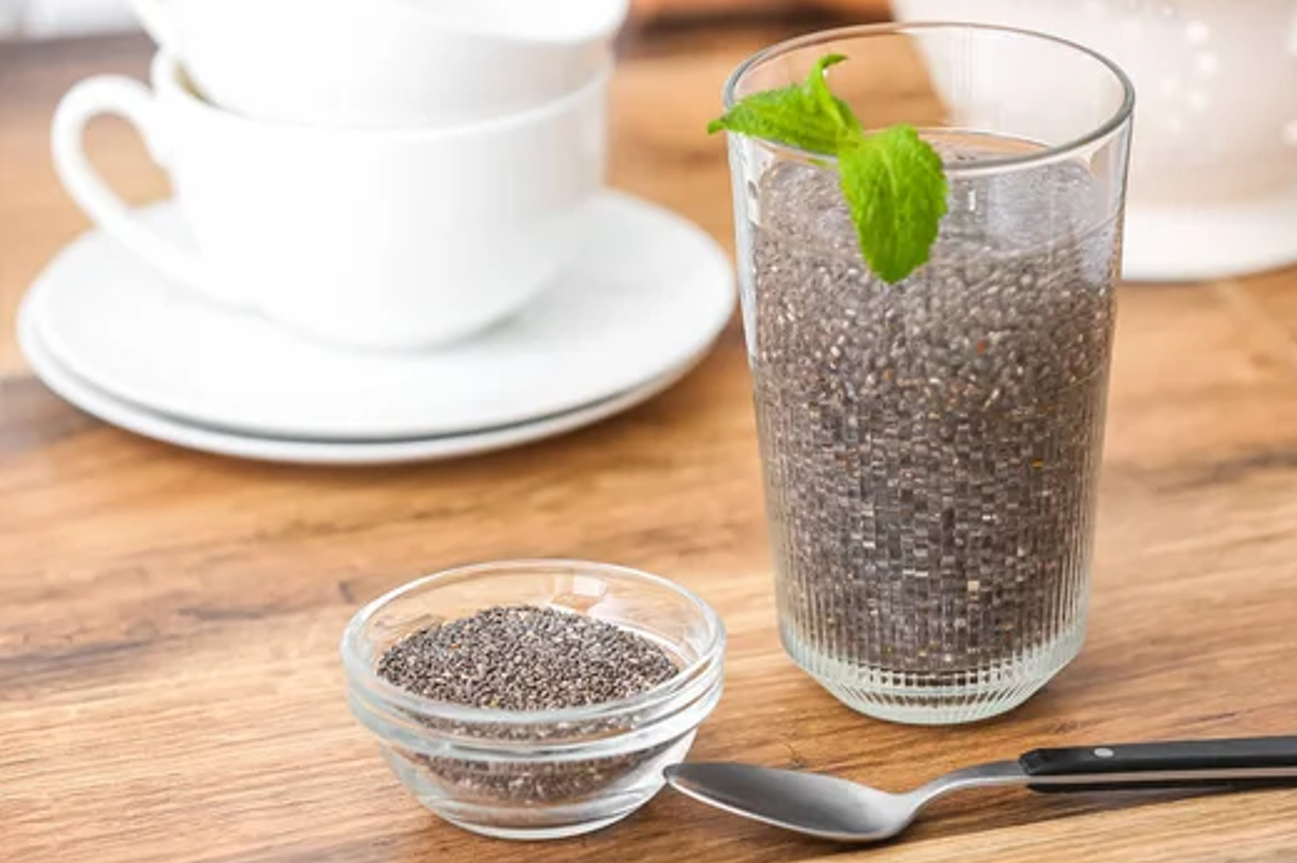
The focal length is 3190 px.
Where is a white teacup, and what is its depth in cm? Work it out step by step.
Position in the image: (347, 205)
Endpoints: (63, 180), (572, 230)
Span in the image = √((572 - 63)² + (230 - 180)²) = 511 px
True span ≈ 12.1 cm
Depth = focal length × true span / span in the image = 3190 × 12.1 / 511 = 75.5 cm
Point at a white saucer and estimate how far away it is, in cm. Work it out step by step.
Position in the image: (392, 397)
Endpoints: (53, 357), (732, 313)
Span in the image = √((732 - 53)² + (357 - 313)²) = 680 px
True span ≈ 16.6 cm
Depth = focal length × true span / span in the image = 3190 × 16.6 / 680 = 77.9 cm
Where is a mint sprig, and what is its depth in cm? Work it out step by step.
Position in the image: (864, 168)
Endpoints: (769, 91), (934, 238)
Span in the image = √((934 - 769)² + (238 - 91)²) = 221 px
True span ≈ 3.9 cm
Depth = focal length × true span / span in the image = 3190 × 3.9 / 221 = 56.3 cm
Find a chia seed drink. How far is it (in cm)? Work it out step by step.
Position in the image: (934, 417)
Endpoints: (924, 722), (939, 28)
Span in the image = √((939 - 924)² + (722 - 28)²) = 694 px
True span ≈ 13.1 cm
Depth = focal length × true span / span in the image = 3190 × 13.1 / 694 = 60.2 cm
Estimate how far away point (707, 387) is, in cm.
79.1
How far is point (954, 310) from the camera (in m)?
0.584
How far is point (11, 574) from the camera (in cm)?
70.2
